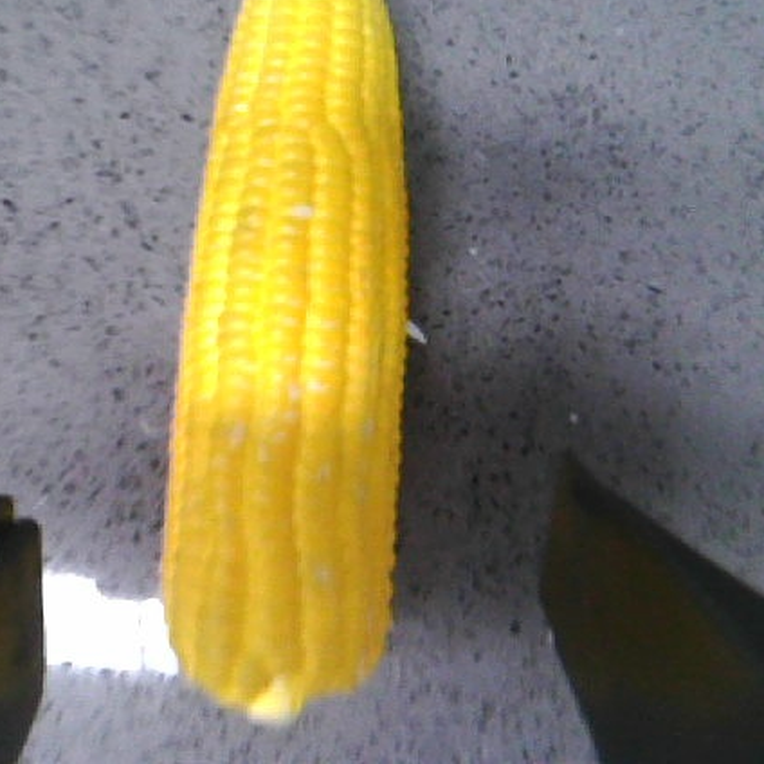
Still short of the corn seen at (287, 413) after the jaws advance 0.1 m straight ahead?
No
